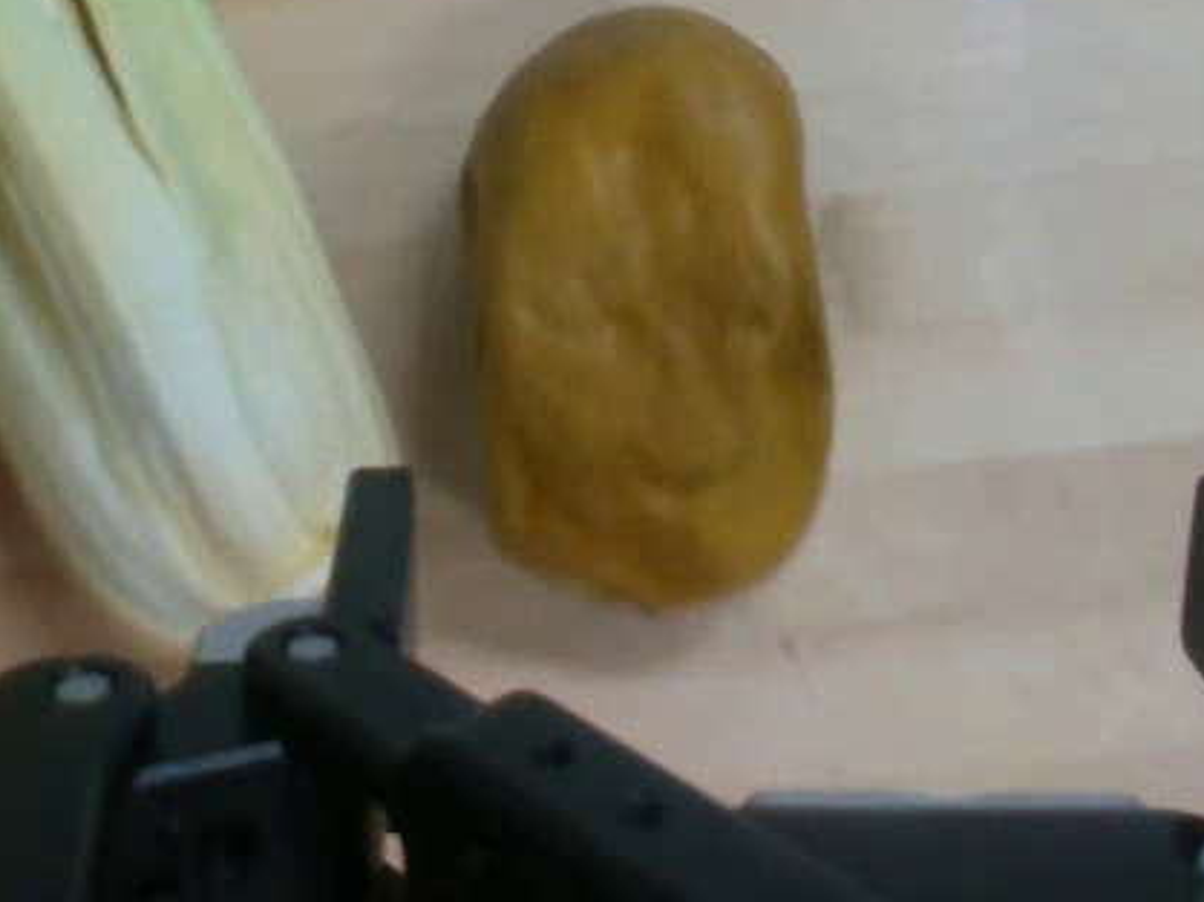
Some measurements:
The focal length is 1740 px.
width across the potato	0.051 metres.
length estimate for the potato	0.093 metres.
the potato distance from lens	0.251 metres.
